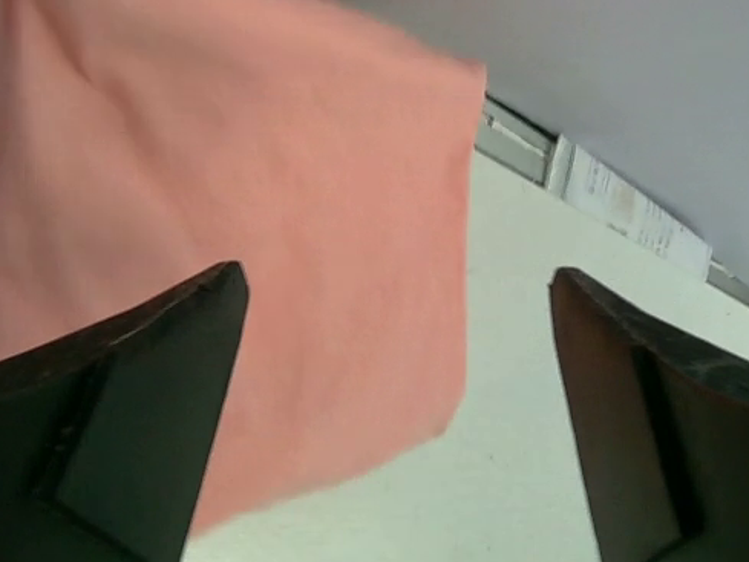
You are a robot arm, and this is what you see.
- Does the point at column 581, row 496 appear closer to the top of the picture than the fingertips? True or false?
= False.
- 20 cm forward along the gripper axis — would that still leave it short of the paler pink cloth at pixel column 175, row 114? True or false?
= False.
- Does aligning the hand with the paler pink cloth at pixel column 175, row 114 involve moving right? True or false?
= False.
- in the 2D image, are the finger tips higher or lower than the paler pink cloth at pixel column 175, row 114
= Lower.
